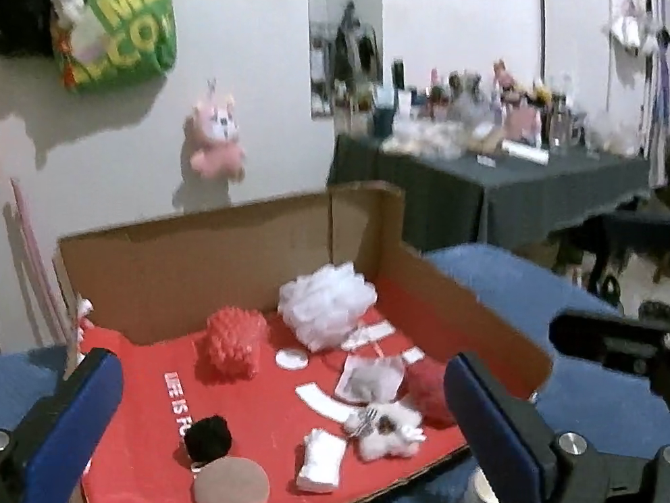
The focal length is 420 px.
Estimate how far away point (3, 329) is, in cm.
117.4
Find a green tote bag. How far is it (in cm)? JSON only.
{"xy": [123, 16], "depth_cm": 87.2}
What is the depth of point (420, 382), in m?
0.324
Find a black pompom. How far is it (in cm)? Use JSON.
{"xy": [211, 437], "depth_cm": 27.7}
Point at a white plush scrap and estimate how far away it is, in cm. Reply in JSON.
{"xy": [386, 428], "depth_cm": 29.6}
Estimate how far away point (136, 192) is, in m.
1.215
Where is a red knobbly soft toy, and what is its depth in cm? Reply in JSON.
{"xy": [236, 345], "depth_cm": 35.2}
